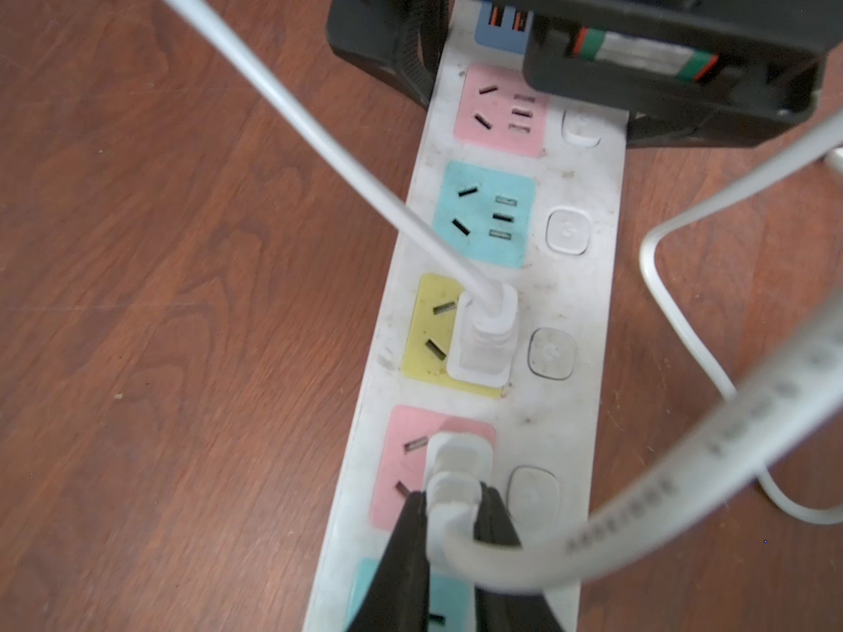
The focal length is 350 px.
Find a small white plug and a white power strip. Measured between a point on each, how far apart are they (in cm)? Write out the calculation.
Small white plug: at (456, 448), depth ≈ 10.0 cm
White power strip: at (543, 417), depth ≈ 10.9 cm
Gap in the image plane ≈ 2.7 cm
Depth gap = 10.9 − 10.0 = 0.9 cm
Distance = √(gap in the image plane² + depth gap²) = √(2.7² + 0.9²) = 2.8 cm
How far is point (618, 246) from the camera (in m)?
0.159
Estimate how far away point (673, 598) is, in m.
0.132
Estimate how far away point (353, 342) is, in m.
0.144
